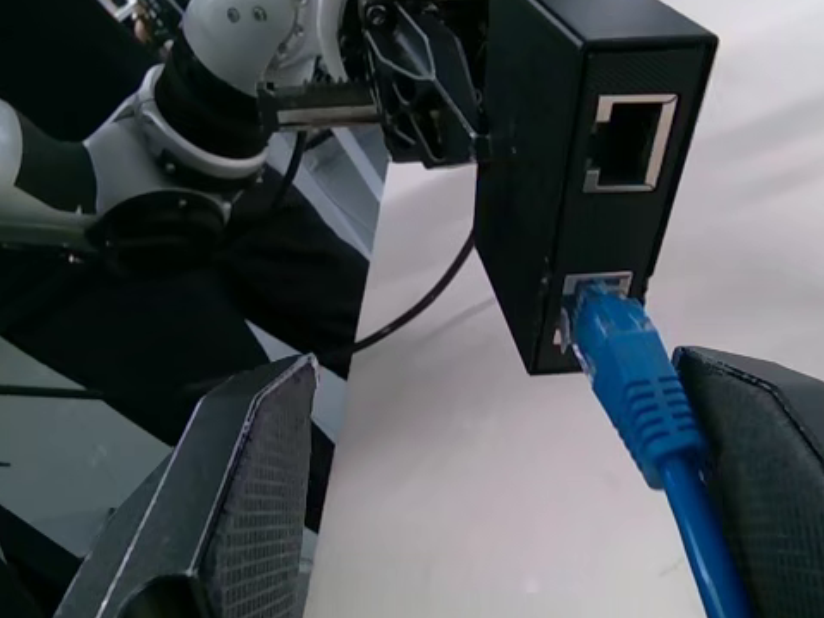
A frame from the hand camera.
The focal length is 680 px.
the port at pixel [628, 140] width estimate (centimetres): 1
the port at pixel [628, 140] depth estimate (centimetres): 10
